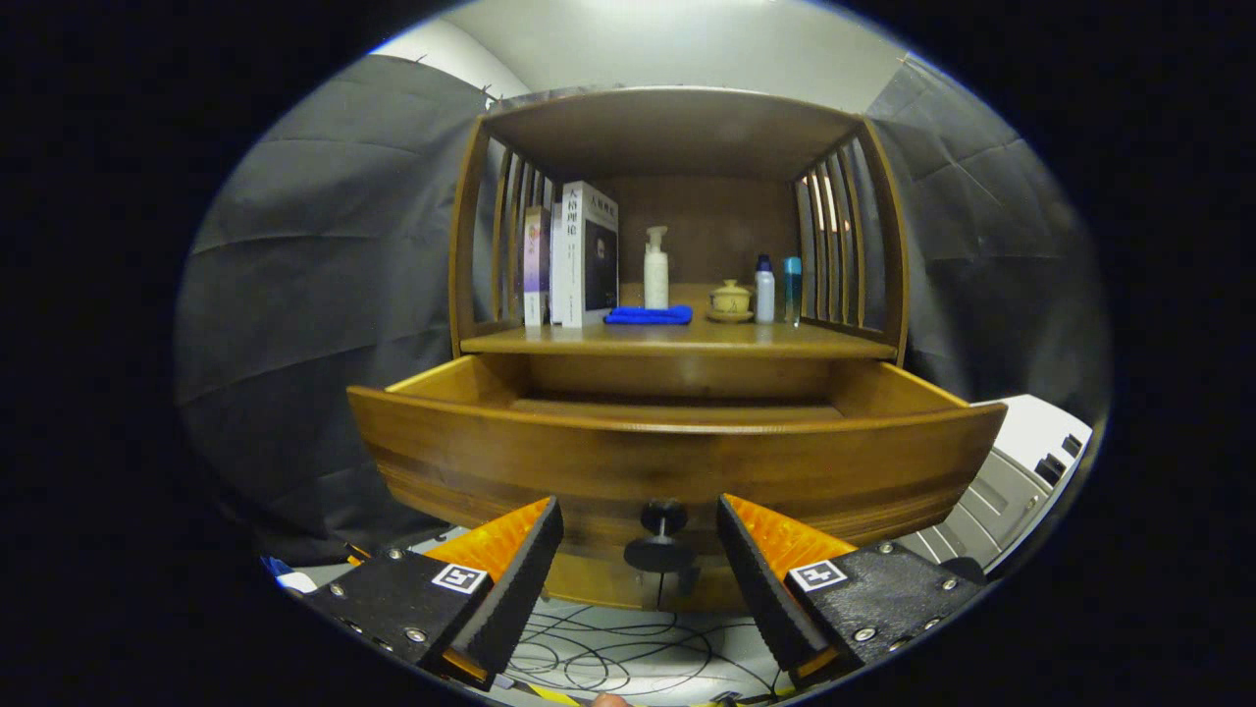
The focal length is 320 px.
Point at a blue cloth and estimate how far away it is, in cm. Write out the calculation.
Location: (625, 315)
Opposite edges: (608, 315), (692, 315)
Apparent size = 692 - 608 = 84 px
Real size ≈ 13.8 cm
Depth = focal length × real size / apparent size = 320 × 13.8 / 84 = 52.6 cm
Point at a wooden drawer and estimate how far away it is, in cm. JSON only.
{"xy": [835, 440], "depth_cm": 14.8}
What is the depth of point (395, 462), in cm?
21.5
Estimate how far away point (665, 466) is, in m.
0.168
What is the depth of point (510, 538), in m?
0.101
